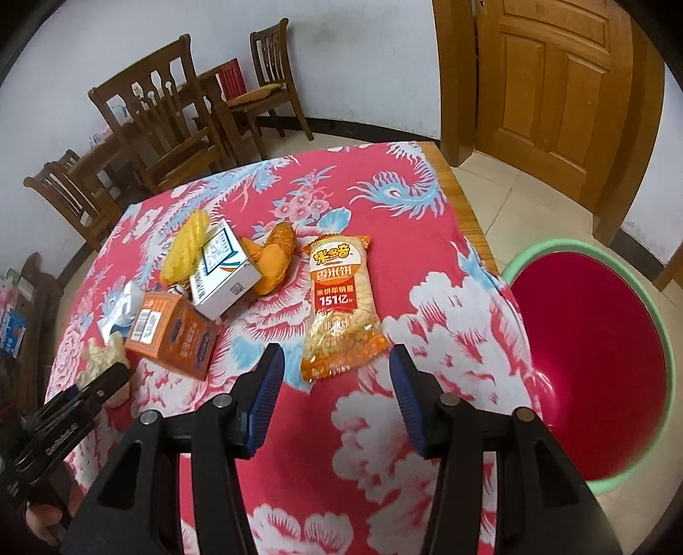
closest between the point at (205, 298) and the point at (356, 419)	The point at (356, 419).
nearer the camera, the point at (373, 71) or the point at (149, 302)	The point at (149, 302).
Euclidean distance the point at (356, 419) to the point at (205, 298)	0.120 m.
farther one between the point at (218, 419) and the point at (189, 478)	The point at (189, 478).
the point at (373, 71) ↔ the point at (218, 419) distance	1.526 m.
